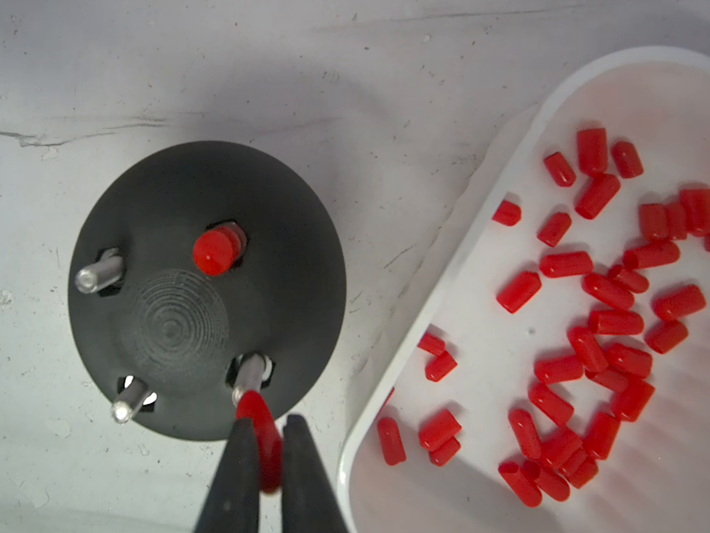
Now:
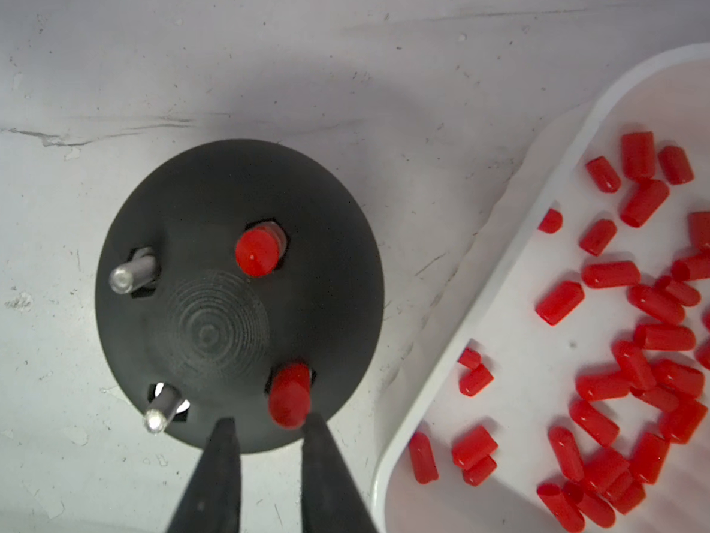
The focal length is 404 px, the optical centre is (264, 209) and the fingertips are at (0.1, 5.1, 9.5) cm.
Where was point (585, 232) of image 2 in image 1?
[543, 224]
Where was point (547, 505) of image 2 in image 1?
[508, 482]
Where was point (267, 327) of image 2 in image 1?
[226, 322]
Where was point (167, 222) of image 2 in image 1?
[133, 223]
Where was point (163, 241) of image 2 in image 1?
[129, 242]
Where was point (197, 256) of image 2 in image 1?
[160, 256]
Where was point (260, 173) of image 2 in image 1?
[221, 175]
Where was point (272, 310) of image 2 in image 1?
[231, 306]
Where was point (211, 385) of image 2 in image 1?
[175, 378]
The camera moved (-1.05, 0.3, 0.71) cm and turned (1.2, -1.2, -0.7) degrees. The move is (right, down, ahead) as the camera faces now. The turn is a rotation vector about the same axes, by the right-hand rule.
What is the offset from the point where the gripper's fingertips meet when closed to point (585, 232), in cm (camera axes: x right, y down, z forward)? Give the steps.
Match in image 1: (543, 224)
Lens distortion: small
Without the rotation = (543, 224) rotated by (-1.2, 1.2, 0.7) degrees = (556, 236)
Shift in x = 556 - 585 = -29 px
Pixels from centre = 556 - 264 = 292 px
Depth = (focal length * move right - pixels from centre * move ahead) / shift = (404 * (-1.05) - 292 * 0.71) / (-29) = (-424.2 - 207.32) / (-29) = -631.52 / (-29) = 21.8 cm
Right of the camera = (x - centre x) * depth / focal length = (585 - 264) * 21.8 / 404 = 17.3 cm
Down from the camera = (y - centre y) * depth / focal length = (232 - 209) * 21.8 / 404 = 1.2 cm
Offset = (right, down, depth) - fingertips = (17.3, 1.2, 21.8) - (0.1, 5.1, 9.5) = (17.2, -3.9, 12.3) cm
Between the fingers? no
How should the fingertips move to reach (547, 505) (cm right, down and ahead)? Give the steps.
Match in image 1: (508, 482)
Lens distortion: small
Without the rotation = (508, 482) rotated by (-1.2, 1.2, 0.7) degrees = (520, 501)
Shift in x = 520 - 547 = -27 px
Pixels from centre = 520 - 264 = 256 px
Depth = (focal length * move right - pixels from centre * move ahead) / shift = (404 * (-1.05) - 256 * 0.71) / (-27) = (-424.2 - 181.76) / (-27) = -605.96 / (-27) = 22.4 cm
Right of the camera: about 15.7 cm
Down from the camera: about 15.4 cm
Offset = (right, down, depth) - fingertips = (15.7, 15.4, 22.4) - (0.1, 5.1, 9.5) = (15.6, 10.3, 12.9) cm
Between the fingers? no
